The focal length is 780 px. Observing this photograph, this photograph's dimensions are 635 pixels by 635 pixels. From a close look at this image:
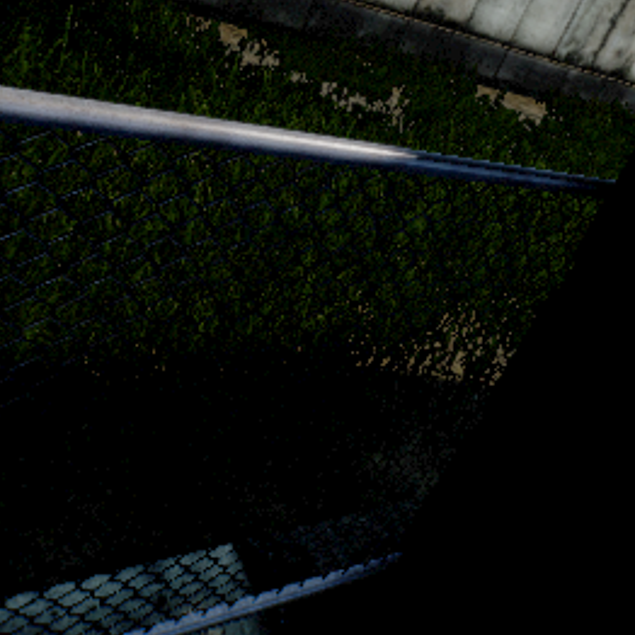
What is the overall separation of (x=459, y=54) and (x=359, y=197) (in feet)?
25.3

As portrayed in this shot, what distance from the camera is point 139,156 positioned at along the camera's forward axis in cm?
592

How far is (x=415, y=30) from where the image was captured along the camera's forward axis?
1216cm

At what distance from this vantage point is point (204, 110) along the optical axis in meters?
7.30

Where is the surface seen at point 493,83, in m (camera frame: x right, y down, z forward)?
(3.44, -4.59, 14.22)

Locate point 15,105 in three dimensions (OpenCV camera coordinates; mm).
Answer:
(-558, -411, 1477)

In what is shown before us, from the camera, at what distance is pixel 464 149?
971 cm

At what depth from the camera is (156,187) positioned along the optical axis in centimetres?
544

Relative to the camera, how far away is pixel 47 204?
190 inches

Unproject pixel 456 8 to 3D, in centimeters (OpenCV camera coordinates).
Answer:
(237, -527, 1226)

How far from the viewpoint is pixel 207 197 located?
5880mm

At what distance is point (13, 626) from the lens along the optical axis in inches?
122

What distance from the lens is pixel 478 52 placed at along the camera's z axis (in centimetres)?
1307

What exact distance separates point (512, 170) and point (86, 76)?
5.14 m
